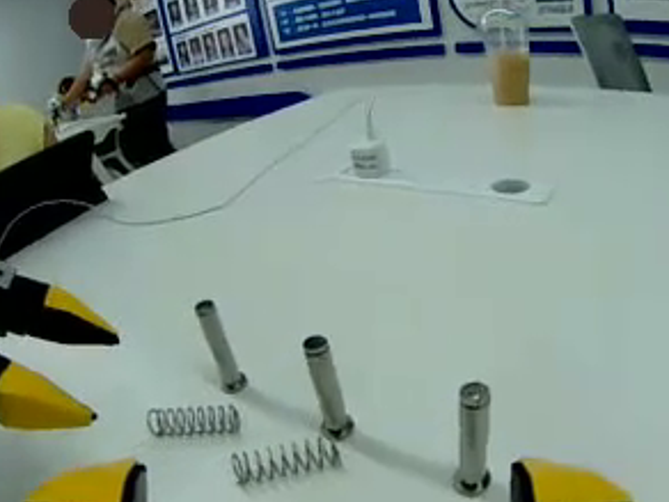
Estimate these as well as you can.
Pixel x=376, y=83 sits 256.5 cm from the camera.
Pixel x=392, y=161 is at a depth of 60.9 cm.
Of the two, pixel x=553, y=49 and pixel x=99, y=381, the farther is pixel x=553, y=49.
Pixel x=253, y=386 appears at a camera distance of 27.7 cm.
The 3D distance between pixel x=253, y=386 and pixel x=392, y=161 comes to 40.5 cm.
From the lens, pixel x=601, y=459 is about 18.1 cm away.
Pixel x=349, y=260 lies at roughly 39.5 cm from the camera.
The 3D distance between pixel x=601, y=459 and pixel x=376, y=83 comes to 259.8 cm.
